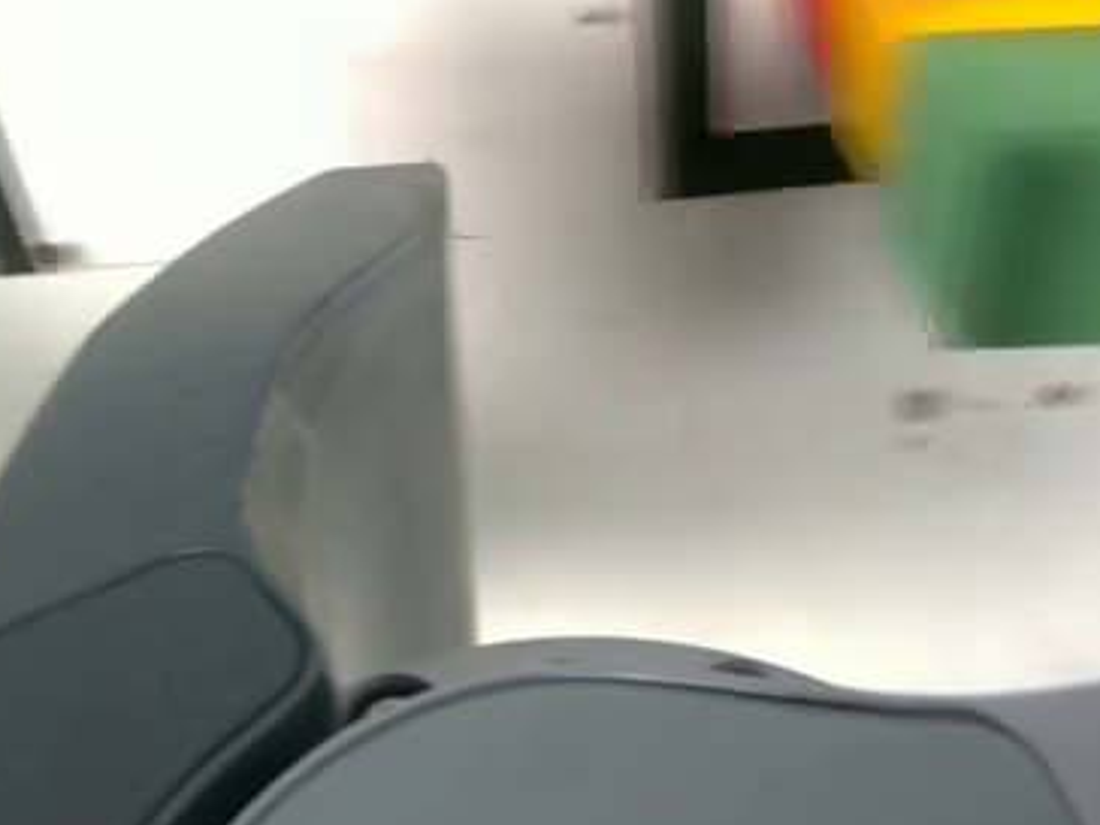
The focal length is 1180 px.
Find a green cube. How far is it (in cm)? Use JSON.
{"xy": [1071, 164], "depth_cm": 17.0}
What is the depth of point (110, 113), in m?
0.304
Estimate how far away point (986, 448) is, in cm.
35.1
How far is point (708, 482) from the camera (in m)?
0.363
